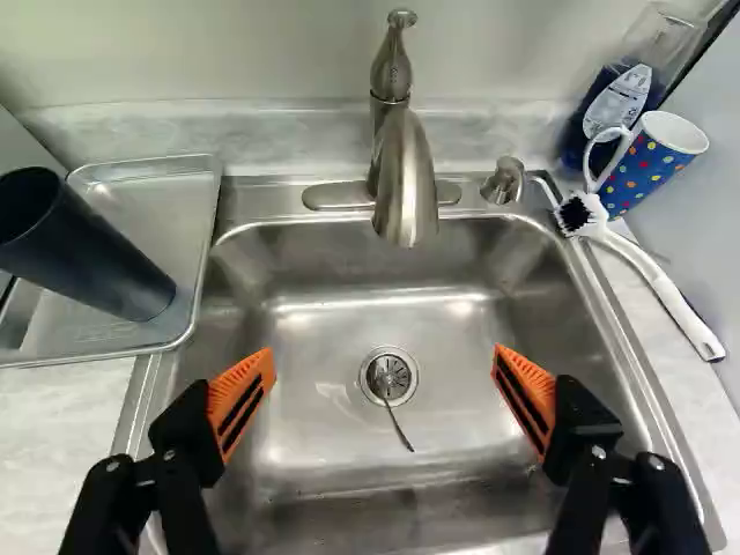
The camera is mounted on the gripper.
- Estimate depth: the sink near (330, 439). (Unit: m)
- Looks like 0.479 m.
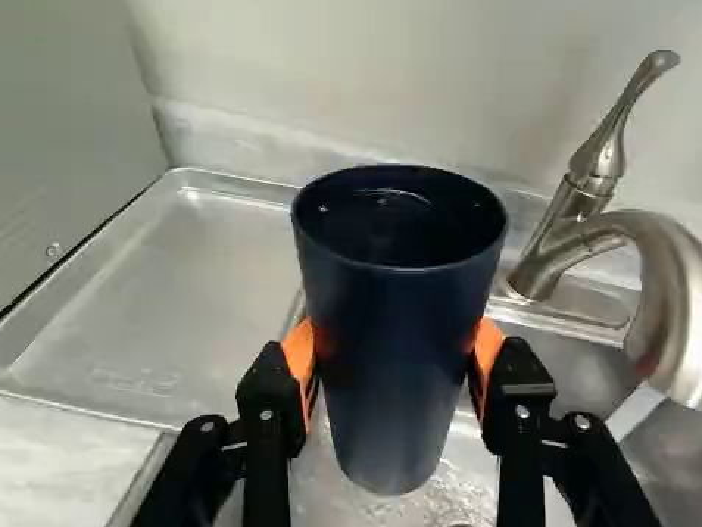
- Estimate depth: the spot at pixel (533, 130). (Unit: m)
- Looks like 0.391 m.
